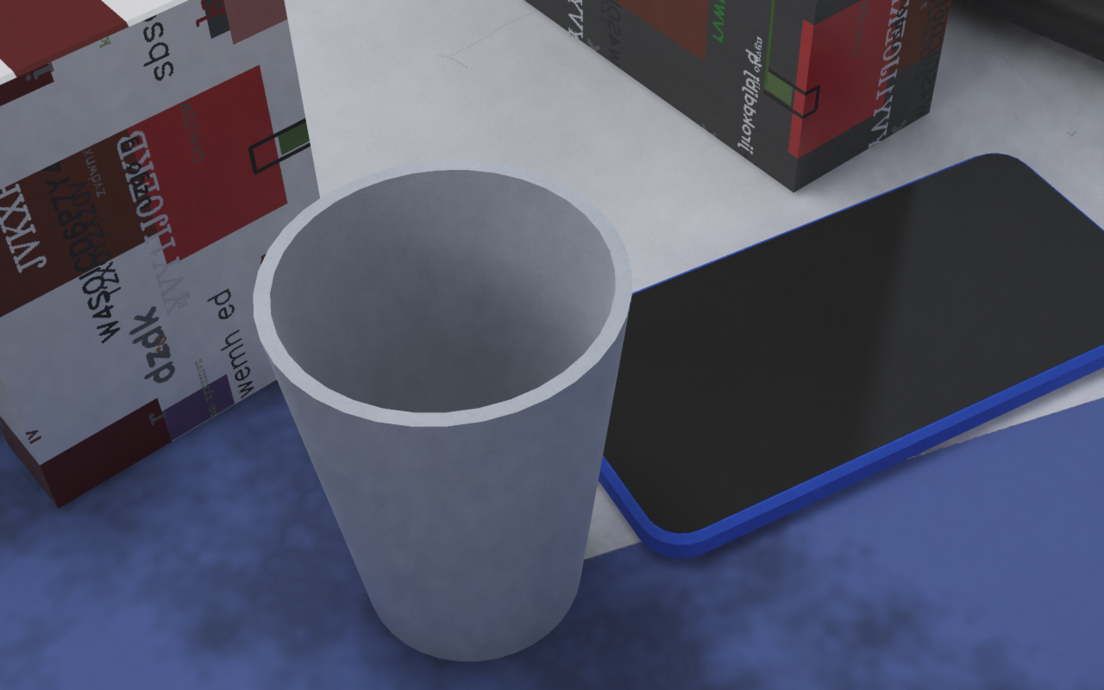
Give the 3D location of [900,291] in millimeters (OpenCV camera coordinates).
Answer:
(87, -13, 379)

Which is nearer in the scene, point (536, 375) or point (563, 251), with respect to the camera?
point (563, 251)

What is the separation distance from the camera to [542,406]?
252 mm

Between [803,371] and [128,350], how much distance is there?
0.512 ft

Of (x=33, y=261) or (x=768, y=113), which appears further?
(x=768, y=113)

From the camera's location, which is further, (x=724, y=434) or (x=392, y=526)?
(x=724, y=434)

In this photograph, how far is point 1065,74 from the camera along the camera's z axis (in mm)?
451

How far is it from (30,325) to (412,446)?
0.11 m

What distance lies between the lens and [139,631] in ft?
1.07

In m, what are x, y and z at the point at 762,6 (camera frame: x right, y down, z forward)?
(0.054, -0.087, 0.389)

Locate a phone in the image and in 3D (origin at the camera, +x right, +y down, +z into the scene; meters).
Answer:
[848,349], at (0.072, 0.001, 0.366)

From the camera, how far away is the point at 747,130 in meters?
0.42

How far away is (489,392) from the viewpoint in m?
0.33

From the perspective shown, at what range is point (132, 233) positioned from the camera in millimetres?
317

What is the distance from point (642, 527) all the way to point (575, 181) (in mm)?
125

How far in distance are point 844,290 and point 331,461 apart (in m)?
0.16

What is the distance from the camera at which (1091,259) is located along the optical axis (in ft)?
1.26

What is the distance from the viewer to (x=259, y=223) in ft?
1.12
